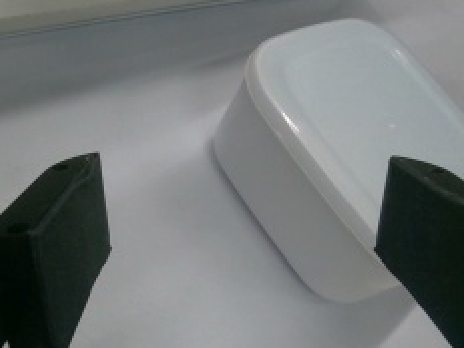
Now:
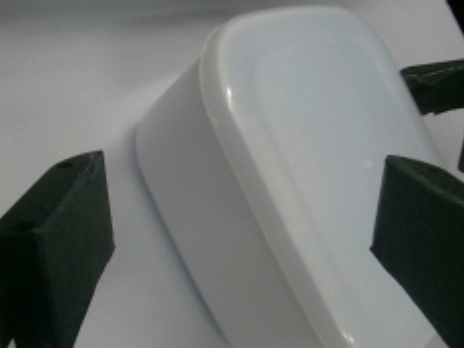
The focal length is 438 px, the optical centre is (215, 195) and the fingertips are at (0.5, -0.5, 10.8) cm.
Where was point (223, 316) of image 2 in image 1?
[303, 268]
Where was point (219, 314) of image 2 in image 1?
[299, 268]
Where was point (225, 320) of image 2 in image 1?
[305, 271]
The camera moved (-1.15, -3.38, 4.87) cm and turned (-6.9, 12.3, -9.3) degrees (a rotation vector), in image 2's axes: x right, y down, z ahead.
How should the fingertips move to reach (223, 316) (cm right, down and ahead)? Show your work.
In image 1: (303, 268)
Lens distortion: small
Without the rotation = (303, 268) rotated by (6.9, -12.3, 9.3) degrees = (199, 219)
Parallax in y = 219 - 316 = -97 px
Pixels from centre = 219 - 195 = 24 px
Depth = (focal length * move down - pixels from centre * move ahead) / parallax = (438 * (-3.38) - 24 * 4.87) / (-97) = (-1480.44 - 116.88) / (-97) = -1597.32 / (-97) = 16.5 cm
Right of the camera = (x - centre x) * depth / focal length = (223 - 215) * 16.5 / 438 = 0.3 cm
Down from the camera = (y - centre y) * depth / focal length = (316 - 195) * 16.5 / 438 = 4.6 cm
Offset = (right, down, depth) - fingertips = (0.3, 4.6, 16.5) - (0.5, -0.5, 10.8) = (-0.2, 5.1, 5.7) cm
Between the fingers? no
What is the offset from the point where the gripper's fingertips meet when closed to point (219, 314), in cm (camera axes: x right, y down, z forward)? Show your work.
In image 1: (299, 268)
Lens distortion: small
Without the rotation = (299, 268) rotated by (6.9, -12.3, 9.3) degrees = (196, 219)
Parallax in y = 219 - 314 = -95 px
Pixels from centre = 219 - 195 = 24 px
Depth = (focal length * move down - pixels from centre * move ahead) / parallax = (438 * (-3.38) - 24 * 4.87) / (-95) = (-1480.44 - 116.88) / (-95) = -1597.32 / (-95) = 16.8 cm
Right of the camera = (x - centre x) * depth / focal length = (219 - 215) * 16.8 / 438 = 0.2 cm
Down from the camera = (y - centre y) * depth / focal length = (314 - 195) * 16.8 / 438 = 4.6 cm
Offset = (right, down, depth) - fingertips = (0.2, 4.6, 16.8) - (0.5, -0.5, 10.8) = (-0.3, 5.1, 6.0) cm
Between the fingers? no
